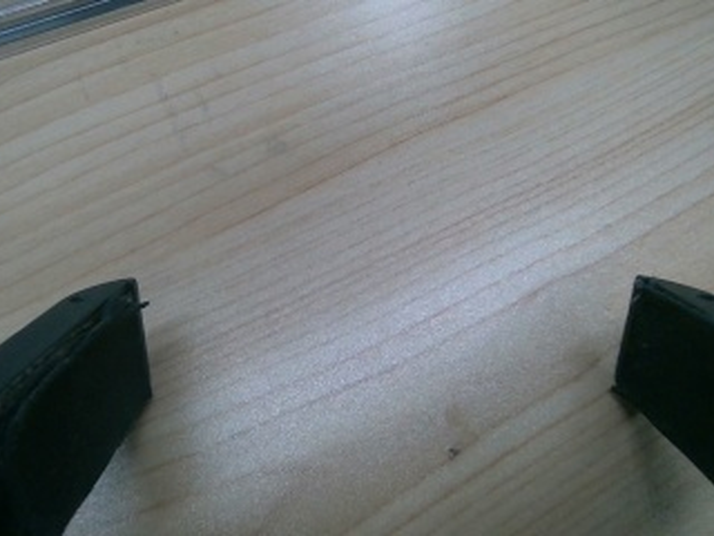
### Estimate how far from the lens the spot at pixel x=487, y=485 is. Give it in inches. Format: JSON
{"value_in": 3.5}

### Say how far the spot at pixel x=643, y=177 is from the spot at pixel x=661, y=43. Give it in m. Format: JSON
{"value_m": 0.051}

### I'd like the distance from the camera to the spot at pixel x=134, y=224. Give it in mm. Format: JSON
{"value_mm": 111}

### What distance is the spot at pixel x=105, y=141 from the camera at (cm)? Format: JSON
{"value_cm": 12.1}

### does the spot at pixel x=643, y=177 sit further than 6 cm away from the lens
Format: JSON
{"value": true}

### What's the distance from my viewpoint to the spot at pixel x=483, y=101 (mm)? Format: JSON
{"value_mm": 131}

